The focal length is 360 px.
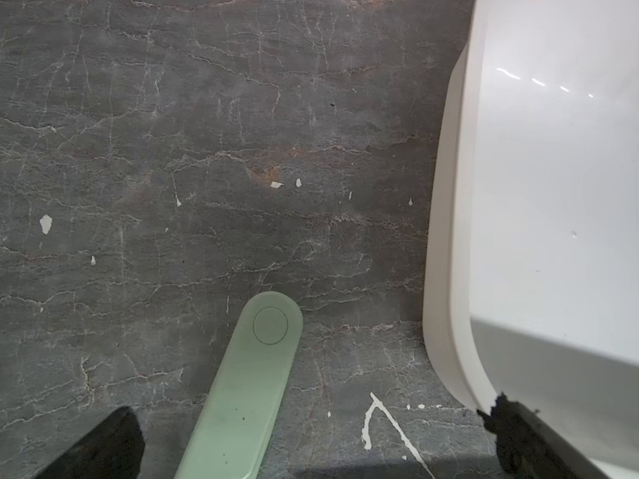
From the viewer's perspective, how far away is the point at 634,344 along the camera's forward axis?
0.218 metres

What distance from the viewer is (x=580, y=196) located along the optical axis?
0.241 m

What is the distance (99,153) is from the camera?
0.217m

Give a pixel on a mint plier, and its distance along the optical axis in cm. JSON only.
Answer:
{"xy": [246, 425], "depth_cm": 16.3}

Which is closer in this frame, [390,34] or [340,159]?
[340,159]

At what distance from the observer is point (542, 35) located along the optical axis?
232mm

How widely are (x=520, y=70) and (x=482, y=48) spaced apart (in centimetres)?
10.0

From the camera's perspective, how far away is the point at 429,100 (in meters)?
0.256

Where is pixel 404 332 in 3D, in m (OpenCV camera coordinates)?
(0.049, 0.049, 0.209)

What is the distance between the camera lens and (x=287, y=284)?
20.9 centimetres

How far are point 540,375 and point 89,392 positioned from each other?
0.791 feet

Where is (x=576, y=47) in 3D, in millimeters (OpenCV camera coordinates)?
(168, -117, 233)

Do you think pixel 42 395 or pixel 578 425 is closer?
pixel 42 395

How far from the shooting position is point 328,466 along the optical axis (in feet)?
0.609

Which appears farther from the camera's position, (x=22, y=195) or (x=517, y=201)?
(x=517, y=201)

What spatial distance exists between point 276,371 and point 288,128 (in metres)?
0.142

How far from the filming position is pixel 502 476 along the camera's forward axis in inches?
7.62

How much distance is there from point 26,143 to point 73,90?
0.136 feet
